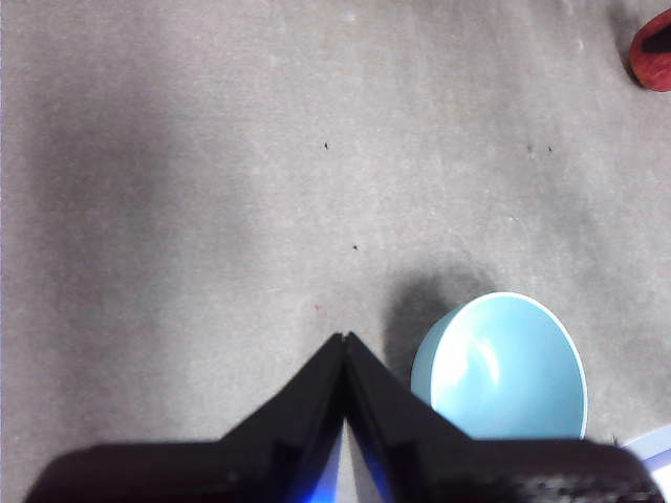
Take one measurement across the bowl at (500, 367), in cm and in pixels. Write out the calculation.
Actual size ≈ 11.3 cm
Edges: (413, 365), (581, 365)
Size in pixels = 581 - 413 = 168 px
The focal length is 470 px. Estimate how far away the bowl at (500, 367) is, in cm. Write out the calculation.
Distance from the camera = focal length × actual size / size in pixels = 470 × 11.3 / 168 = 31.6 cm
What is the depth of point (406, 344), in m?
0.327
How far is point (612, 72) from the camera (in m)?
0.482
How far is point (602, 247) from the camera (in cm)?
42.7
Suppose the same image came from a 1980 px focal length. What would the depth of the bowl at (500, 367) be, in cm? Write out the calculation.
Distance from the camera = focal length × actual size / size in pixels = 1980 × 11.3 / 168 = 133.2 cm
